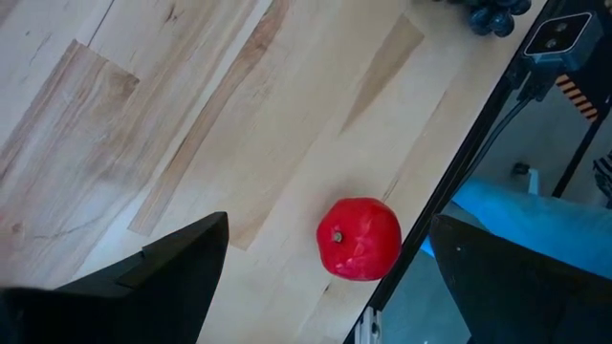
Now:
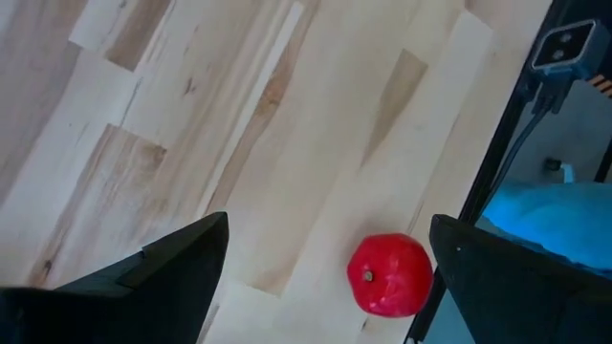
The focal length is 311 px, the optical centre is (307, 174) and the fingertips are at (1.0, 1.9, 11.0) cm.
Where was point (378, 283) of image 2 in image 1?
[347, 244]
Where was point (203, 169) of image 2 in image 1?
[177, 108]
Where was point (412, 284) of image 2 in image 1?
[381, 248]
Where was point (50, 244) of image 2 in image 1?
out of view
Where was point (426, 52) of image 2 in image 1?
[423, 21]
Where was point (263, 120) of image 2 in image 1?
[247, 65]
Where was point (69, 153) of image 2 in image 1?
[24, 65]
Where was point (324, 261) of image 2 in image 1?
[295, 220]
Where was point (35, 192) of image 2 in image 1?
out of view
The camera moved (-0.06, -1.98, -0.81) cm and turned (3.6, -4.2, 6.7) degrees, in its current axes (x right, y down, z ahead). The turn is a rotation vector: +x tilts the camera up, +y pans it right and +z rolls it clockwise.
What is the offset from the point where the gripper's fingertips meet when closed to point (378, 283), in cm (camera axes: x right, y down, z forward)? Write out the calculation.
Same point in image 1: (347, 244)
Lens distortion: small
Without the rotation = (347, 244) rotated by (-3.6, 4.2, -6.7) degrees = (381, 259)
Disparity in y = 259 - 283 = -24 px
Pixels from centre = 259 - 174 = 85 px
Depth = (focal length · move down - pixels from centre · move ahead) / disparity = (311 · (-1.98) - 85 · (-0.81)) / (-24) = (-615.78 - (-68.85)) / (-24) = -546.93 / (-24) = 22.8 cm
Right of the camera = (x - centre x) · depth / focal length = (378 - 307) · 22.8 / 311 = 5.2 cm
Down from the camera = (y - centre y) · depth / focal length = (283 - 174) · 22.8 / 311 = 8.0 cm
From the fingertips = (right, down, depth) - fingertips = (5.2, 8.0, 22.8) - (1.0, 1.9, 11.0) = (4.2, 6.1, 11.8) cm
Between the fingers? no
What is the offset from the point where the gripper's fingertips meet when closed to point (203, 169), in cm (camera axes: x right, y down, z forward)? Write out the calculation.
Same point in image 1: (177, 108)
Lens distortion: small
Without the rotation = (177, 108) rotated by (-3.6, 4.2, -6.7) degrees = (199, 143)
Disparity in y = 143 - 169 = -26 px
Pixels from centre = 143 - 174 = -31 px
Depth = (focal length · move down - pixels from centre · move ahead) / disparity = (311 · (-1.98) - (-31) · (-0.81)) / (-26) = (-615.78 - 25.11) / (-26) = -640.89 / (-26) = 24.6 cm
Right of the camera = (x - centre x) · depth / focal length = (203 - 307) · 24.6 / 311 = -8.2 cm
Down from the camera = (y - centre y) · depth / focal length = (169 - 174) · 24.6 / 311 = -0.4 cm
From the fingertips = (right, down, depth) - fingertips = (-8.2, -0.4, 24.6) - (1.0, 1.9, 11.0) = (-9.2, -2.3, 13.6) cm
Between the fingers? no
